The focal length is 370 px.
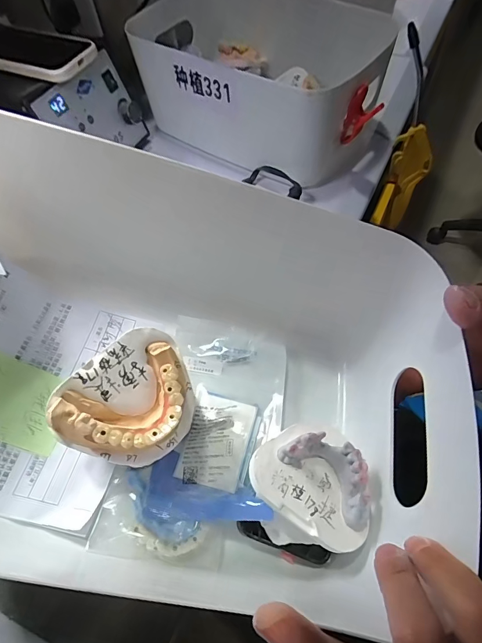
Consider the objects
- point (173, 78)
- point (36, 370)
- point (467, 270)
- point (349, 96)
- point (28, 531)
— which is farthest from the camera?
point (467, 270)

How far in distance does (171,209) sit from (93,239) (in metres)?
0.068

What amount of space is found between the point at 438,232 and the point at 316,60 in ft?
4.400

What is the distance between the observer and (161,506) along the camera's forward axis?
0.219m

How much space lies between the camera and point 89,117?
51.7cm

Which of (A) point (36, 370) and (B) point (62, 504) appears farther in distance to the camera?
(A) point (36, 370)

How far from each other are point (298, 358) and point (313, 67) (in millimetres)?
587

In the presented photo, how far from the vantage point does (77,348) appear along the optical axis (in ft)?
0.883

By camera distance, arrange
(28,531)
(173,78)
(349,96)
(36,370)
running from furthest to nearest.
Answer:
(173,78) → (349,96) → (36,370) → (28,531)

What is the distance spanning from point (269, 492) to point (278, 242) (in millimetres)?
152

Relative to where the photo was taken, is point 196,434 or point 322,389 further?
point 322,389

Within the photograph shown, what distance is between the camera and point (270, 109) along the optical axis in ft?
1.502

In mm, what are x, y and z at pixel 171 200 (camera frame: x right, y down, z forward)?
(-41, -69, 236)

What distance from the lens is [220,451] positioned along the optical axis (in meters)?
0.227

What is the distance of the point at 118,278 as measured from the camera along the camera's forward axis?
300mm

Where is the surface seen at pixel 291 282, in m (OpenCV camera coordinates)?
(0.036, -0.026, 0.269)

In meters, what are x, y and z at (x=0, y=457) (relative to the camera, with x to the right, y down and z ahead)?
(-0.147, 0.085, 0.224)

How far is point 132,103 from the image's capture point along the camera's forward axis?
546 mm

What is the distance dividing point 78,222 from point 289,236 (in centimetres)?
14.0

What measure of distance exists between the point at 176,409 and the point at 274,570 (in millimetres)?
125

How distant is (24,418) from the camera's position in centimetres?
23.7

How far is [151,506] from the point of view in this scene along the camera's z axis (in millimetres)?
219

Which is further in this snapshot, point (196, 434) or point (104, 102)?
point (104, 102)
